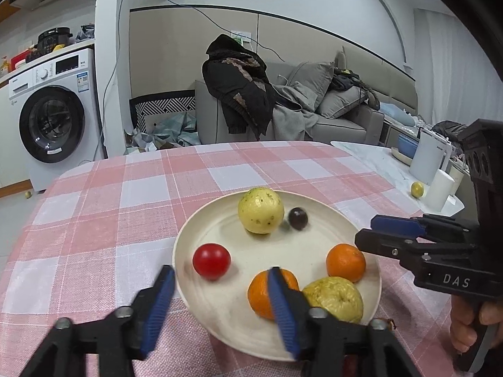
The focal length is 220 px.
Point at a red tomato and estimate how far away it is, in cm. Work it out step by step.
Pixel: (212, 259)
Edge pixels: (201, 276), (221, 245)
Span in the image = √((221 − 201)² + (276 − 245)²) = 37 px
Physical span ≈ 3.0 cm
Depth = focal length × physical span / span in the image = 220 × 3.0 / 37 = 17.8 cm
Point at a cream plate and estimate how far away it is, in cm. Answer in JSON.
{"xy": [219, 305], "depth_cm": 16.4}
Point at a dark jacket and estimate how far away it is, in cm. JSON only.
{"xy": [235, 77], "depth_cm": 87.4}
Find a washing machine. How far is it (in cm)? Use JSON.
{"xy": [62, 100], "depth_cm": 81.9}
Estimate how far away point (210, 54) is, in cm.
91.0
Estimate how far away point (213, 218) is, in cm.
23.5
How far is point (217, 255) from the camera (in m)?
0.172
